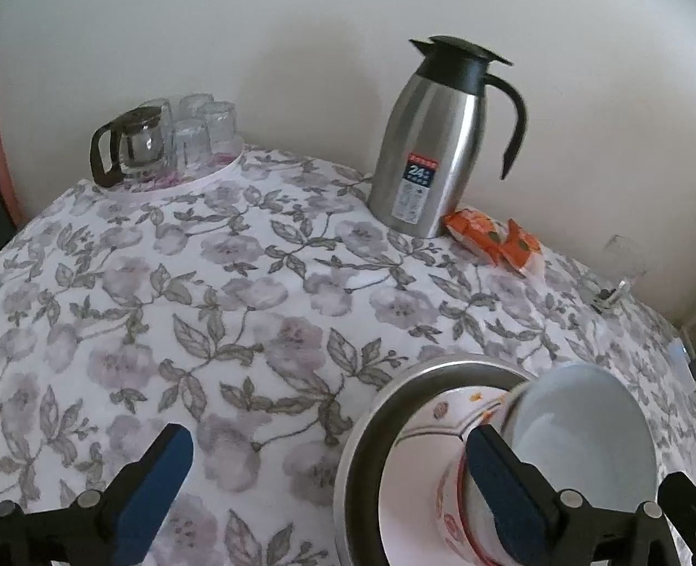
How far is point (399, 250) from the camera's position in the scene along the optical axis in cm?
43.4

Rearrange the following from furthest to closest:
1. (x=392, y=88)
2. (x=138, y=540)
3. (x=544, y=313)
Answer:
(x=392, y=88)
(x=544, y=313)
(x=138, y=540)

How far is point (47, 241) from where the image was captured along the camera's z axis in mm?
343

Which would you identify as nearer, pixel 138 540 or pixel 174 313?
pixel 138 540

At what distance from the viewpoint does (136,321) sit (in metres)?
0.288

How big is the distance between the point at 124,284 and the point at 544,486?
39.3 centimetres

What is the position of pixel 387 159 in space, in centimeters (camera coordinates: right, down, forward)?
(5.2, -16.2, 42.1)

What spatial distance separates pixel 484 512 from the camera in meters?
0.117

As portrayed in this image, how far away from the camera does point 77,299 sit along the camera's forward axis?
0.950ft

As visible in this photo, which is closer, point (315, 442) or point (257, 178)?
point (315, 442)

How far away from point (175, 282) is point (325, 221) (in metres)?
0.210

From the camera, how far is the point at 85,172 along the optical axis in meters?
0.721

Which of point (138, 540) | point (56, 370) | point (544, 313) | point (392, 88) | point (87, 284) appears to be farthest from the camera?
point (392, 88)

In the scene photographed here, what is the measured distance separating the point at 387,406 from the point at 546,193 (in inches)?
20.38

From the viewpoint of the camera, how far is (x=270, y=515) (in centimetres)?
19.7

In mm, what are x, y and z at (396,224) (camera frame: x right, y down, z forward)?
(67, -81, 457)

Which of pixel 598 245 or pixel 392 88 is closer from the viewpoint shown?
pixel 392 88

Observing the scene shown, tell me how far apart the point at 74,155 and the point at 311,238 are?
0.851 meters

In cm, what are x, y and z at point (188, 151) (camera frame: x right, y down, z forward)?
(-23.3, -20.6, 44.2)

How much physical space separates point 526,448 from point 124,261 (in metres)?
0.427

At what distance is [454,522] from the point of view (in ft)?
0.461

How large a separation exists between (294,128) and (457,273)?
0.391 metres

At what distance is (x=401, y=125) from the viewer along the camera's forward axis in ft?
1.256
